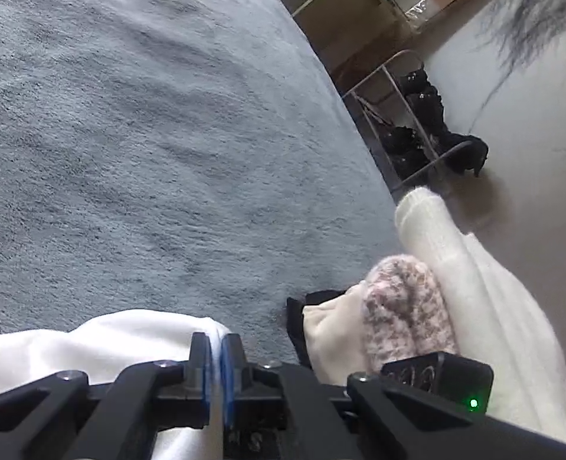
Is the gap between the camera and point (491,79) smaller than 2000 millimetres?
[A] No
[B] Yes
B

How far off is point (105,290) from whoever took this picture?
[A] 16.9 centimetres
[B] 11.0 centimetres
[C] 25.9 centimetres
C

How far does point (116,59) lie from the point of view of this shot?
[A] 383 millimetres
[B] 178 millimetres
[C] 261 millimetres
A

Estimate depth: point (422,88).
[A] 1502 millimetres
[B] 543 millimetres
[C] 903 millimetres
A

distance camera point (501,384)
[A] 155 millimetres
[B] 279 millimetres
B

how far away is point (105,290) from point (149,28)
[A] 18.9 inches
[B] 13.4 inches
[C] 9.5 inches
B

